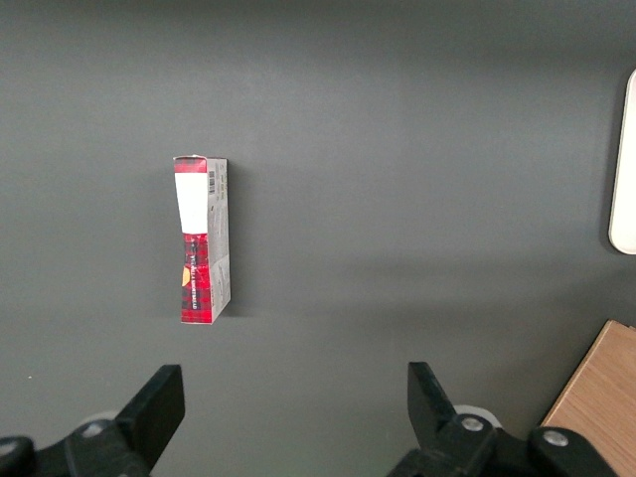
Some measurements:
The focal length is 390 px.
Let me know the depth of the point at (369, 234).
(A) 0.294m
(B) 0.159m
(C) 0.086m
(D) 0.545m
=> D
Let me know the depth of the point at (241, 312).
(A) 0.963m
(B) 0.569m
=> B
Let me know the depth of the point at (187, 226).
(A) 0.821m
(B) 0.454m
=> B
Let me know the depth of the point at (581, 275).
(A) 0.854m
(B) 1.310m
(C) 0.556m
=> C
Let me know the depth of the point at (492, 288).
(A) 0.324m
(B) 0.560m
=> B
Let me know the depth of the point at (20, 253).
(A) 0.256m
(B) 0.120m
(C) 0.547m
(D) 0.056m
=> C
